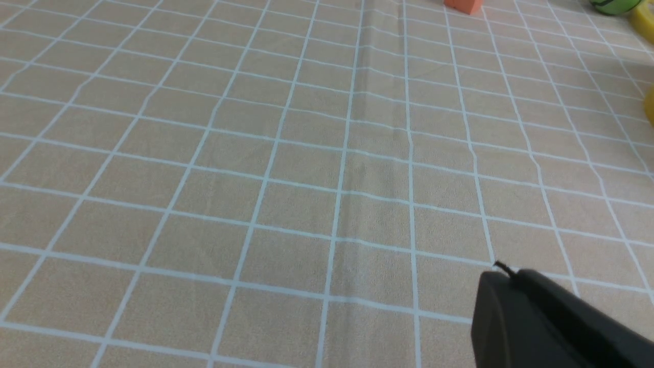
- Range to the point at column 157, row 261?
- 0.234 m.
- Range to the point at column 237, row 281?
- 0.234 m.
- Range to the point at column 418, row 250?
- 0.270 m.
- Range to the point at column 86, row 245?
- 0.234 m.
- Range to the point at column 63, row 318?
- 0.205 m.
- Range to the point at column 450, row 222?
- 0.291 m.
